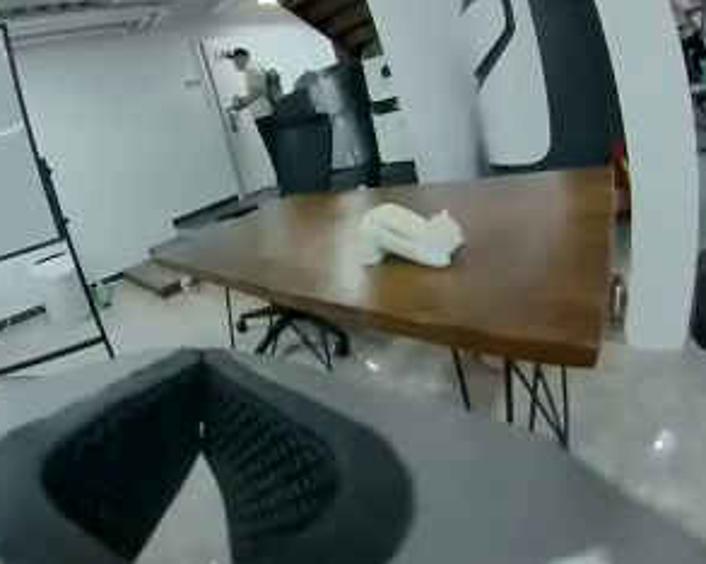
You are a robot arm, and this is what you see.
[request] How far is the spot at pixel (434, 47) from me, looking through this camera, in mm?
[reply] 1687 mm
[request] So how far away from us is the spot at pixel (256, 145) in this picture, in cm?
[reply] 411.1 cm
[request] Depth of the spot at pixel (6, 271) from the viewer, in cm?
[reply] 217.5 cm
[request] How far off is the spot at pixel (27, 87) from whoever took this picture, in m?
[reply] 2.075 m
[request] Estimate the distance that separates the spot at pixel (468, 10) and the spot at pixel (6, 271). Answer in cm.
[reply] 374.3 cm
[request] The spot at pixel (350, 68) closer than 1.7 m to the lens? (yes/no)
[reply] No
